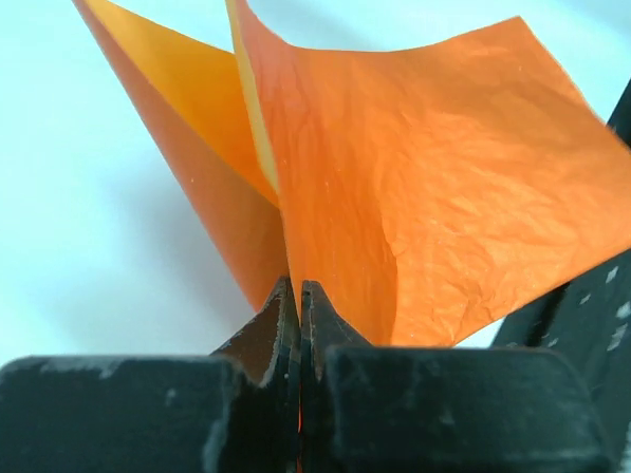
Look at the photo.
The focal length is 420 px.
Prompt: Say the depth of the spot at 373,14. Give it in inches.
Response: 17.7 in

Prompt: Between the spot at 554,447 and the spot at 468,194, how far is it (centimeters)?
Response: 38.0 cm

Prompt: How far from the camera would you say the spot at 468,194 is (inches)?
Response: 15.2 in

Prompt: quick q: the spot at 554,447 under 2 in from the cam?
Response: yes

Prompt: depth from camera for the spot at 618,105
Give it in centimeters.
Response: 44.8 cm

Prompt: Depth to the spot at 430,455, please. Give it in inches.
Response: 1.2 in

